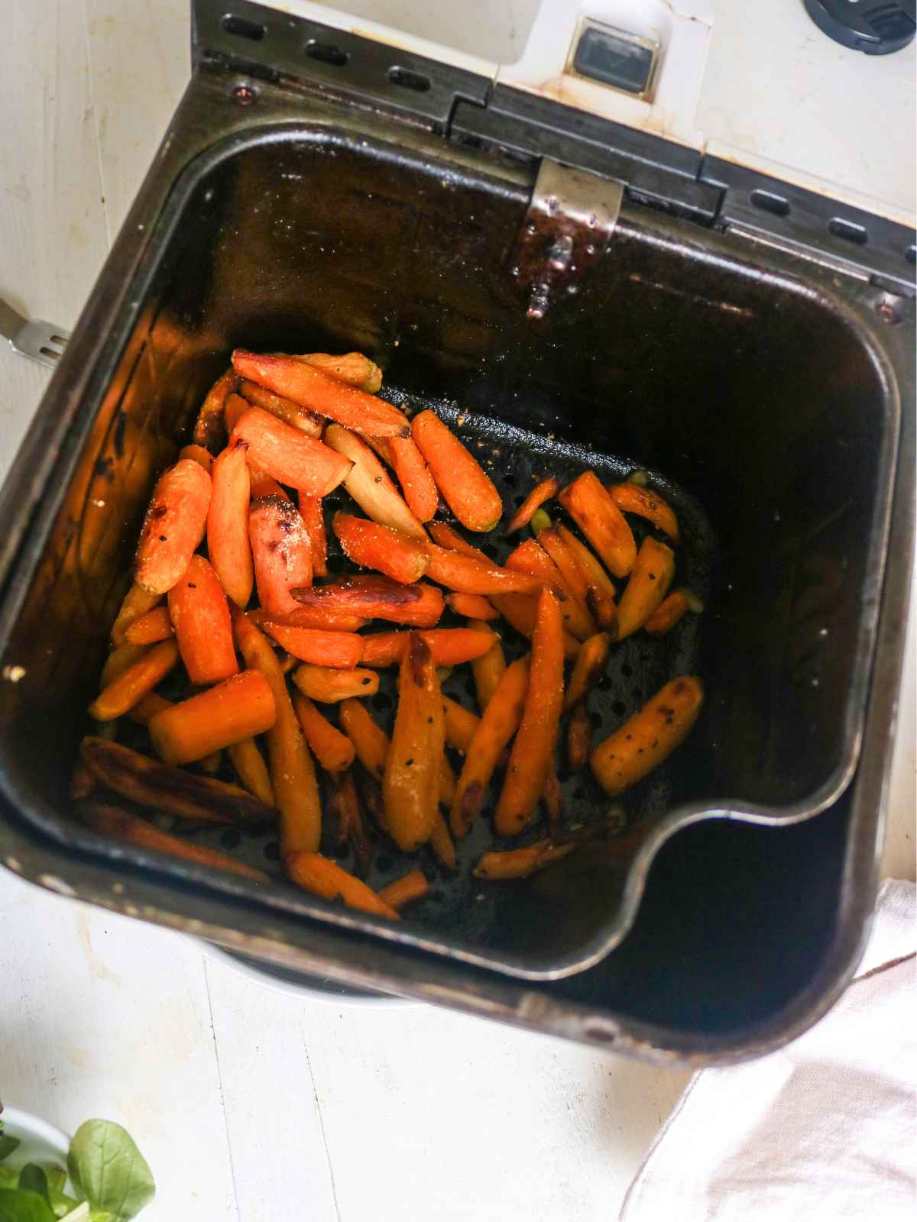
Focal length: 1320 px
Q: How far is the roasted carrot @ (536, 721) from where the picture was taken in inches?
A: 17.0
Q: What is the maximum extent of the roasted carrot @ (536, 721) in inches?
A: 3.1
